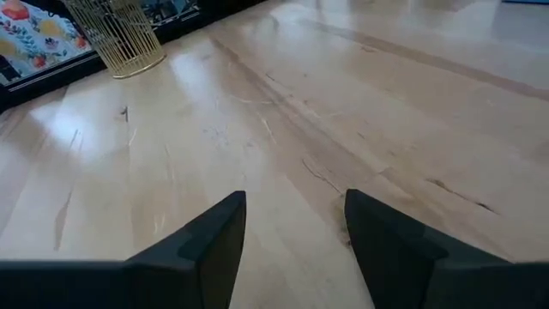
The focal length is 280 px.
sensor-to-point at (98, 259) distance:
6 inches
the point at (308, 103) depth from viewpoint:
8 inches
the point at (72, 42) depth (from camera):
145 inches
range offset the point at (340, 75) behind the point at (419, 256):
6 inches
foreground pick, the point at (447, 233) vs the point at (241, 75):
The point at (447, 233)
the point at (72, 42) → the point at (447, 233) length:
188 inches
